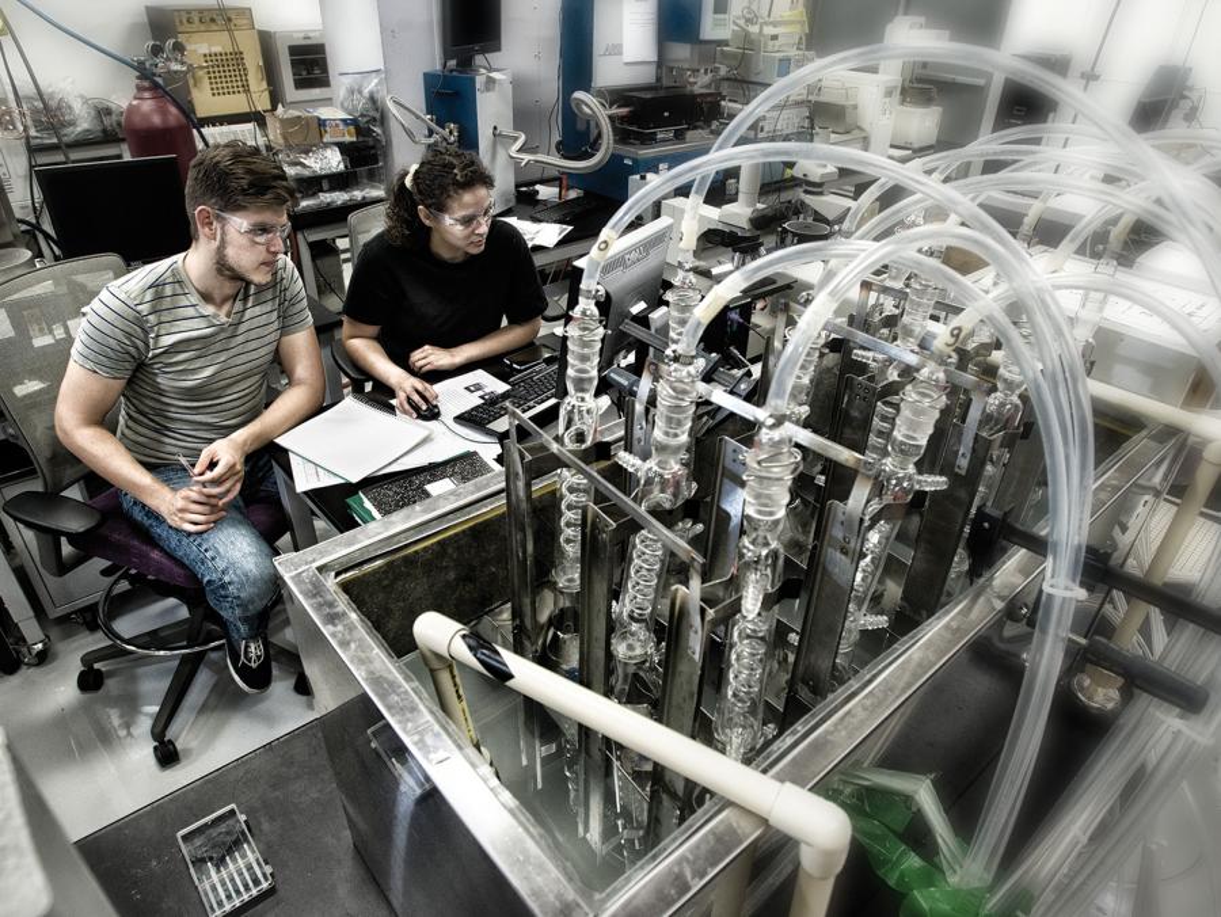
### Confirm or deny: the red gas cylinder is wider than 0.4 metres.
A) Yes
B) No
B

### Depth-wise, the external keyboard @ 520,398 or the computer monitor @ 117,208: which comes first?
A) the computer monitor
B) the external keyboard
B

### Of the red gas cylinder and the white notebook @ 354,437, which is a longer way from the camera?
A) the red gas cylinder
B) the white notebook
A

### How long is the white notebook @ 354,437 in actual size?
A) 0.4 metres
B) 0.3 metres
B

